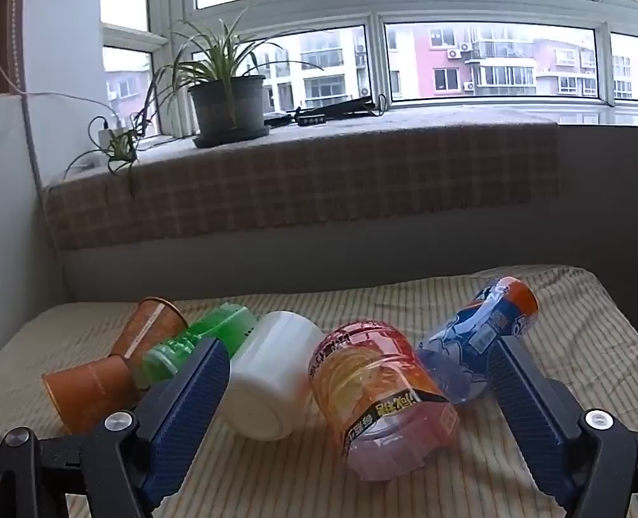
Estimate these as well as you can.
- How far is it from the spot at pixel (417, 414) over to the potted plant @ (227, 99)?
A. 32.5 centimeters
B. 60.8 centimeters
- B.
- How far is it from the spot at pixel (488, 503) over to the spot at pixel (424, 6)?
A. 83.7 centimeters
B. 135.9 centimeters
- B.
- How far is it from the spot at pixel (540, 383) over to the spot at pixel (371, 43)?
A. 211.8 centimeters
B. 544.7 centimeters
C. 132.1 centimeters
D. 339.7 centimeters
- C.
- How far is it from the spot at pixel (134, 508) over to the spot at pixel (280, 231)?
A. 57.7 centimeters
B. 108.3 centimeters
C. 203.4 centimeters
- A.
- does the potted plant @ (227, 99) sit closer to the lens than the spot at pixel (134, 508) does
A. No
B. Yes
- A.
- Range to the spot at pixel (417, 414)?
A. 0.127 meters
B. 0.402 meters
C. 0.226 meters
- C.
